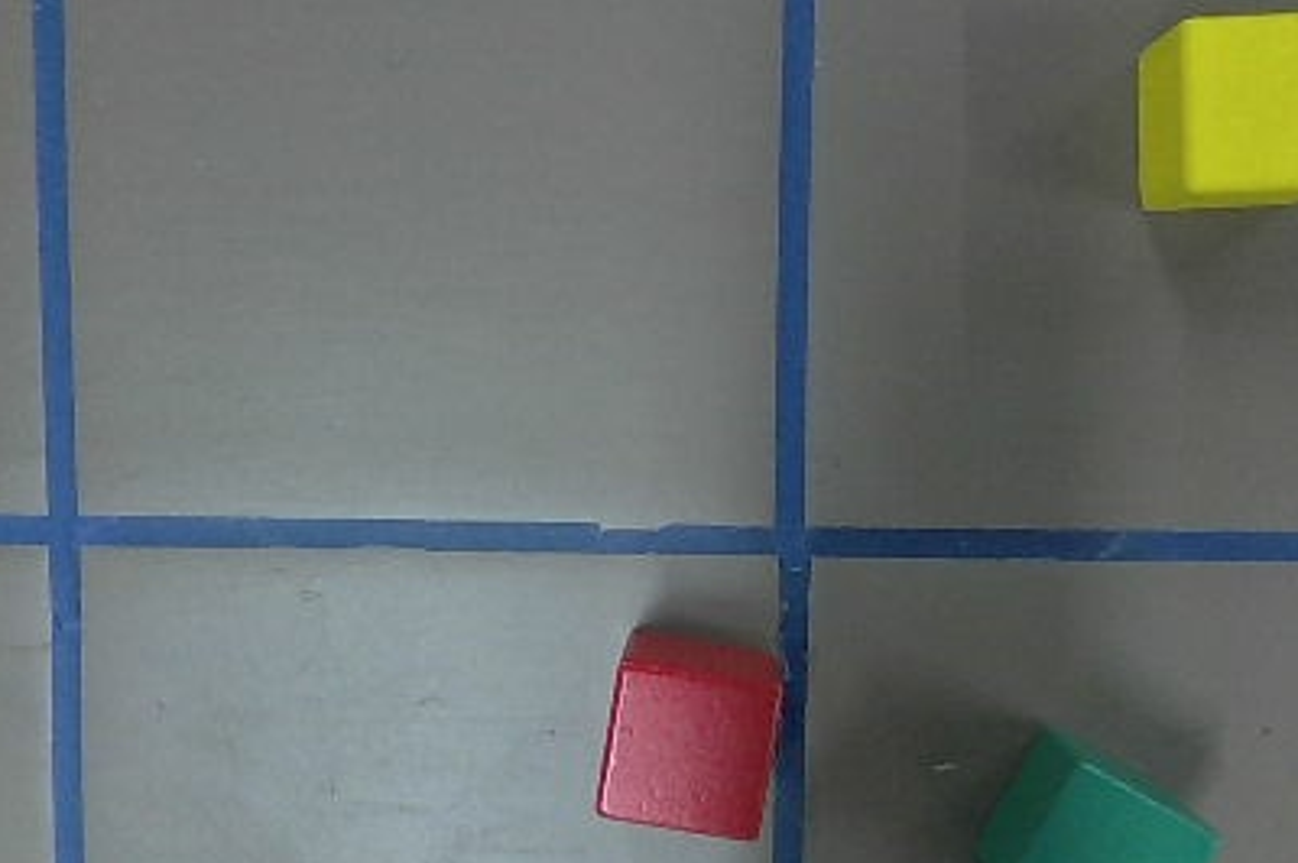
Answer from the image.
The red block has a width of 5 cm.
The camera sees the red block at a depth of 44 cm.
